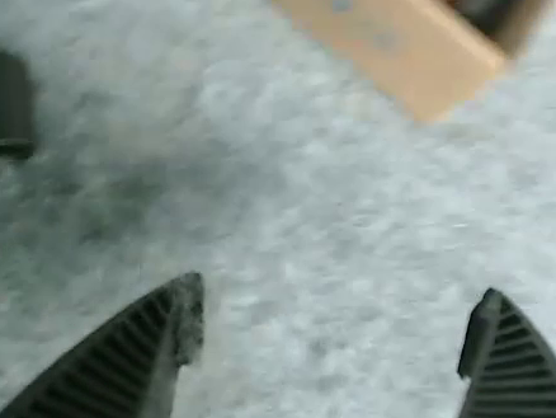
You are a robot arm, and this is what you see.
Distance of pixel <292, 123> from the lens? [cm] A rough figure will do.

23 cm.

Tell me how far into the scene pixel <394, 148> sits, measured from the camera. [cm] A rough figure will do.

24 cm.

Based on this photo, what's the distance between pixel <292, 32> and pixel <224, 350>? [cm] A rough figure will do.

13 cm.

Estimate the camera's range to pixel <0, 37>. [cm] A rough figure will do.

20 cm.

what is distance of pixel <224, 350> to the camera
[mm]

195 mm.

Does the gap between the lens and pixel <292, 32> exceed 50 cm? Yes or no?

No.

